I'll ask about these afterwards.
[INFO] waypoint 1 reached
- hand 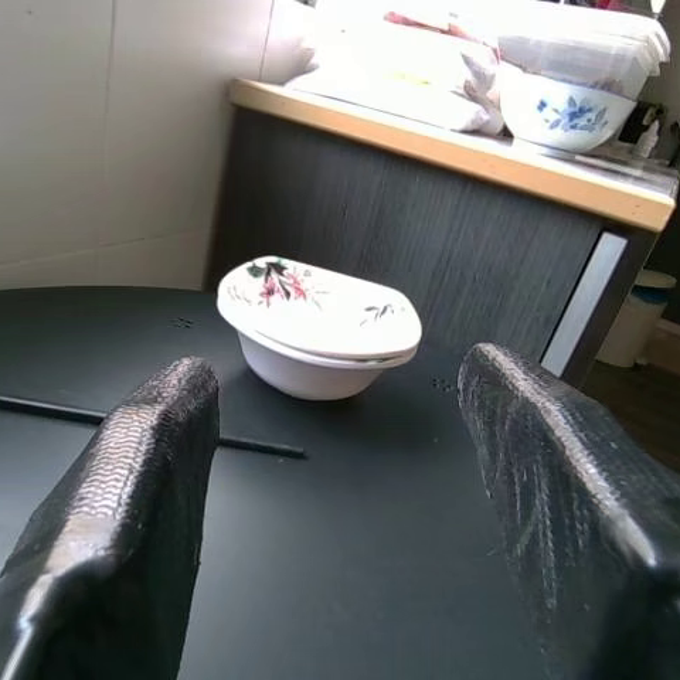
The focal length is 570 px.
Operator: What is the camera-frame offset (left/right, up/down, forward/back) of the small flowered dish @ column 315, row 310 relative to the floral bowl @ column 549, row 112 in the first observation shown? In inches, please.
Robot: Left 8.2 inches, then down 7.0 inches, then back 2.2 inches
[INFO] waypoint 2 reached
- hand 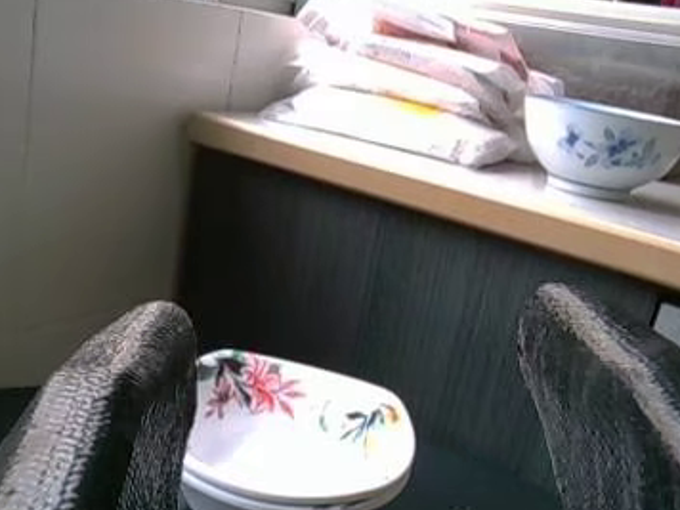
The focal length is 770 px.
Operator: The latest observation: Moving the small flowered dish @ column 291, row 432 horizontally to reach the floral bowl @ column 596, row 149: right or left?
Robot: Right
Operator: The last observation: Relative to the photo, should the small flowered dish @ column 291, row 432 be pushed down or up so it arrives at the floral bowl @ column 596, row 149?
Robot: Up
